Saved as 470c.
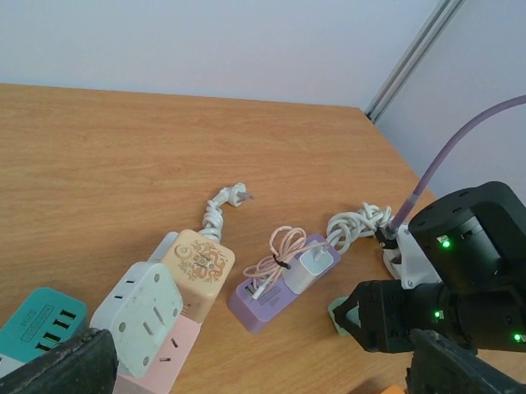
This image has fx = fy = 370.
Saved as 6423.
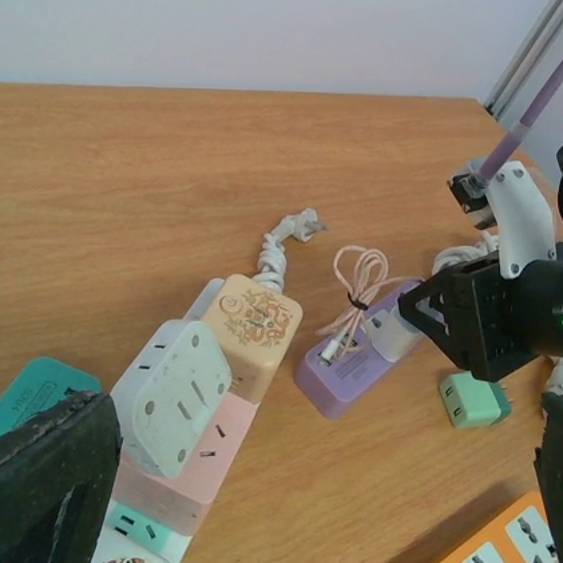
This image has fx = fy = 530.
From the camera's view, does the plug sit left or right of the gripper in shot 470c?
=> left
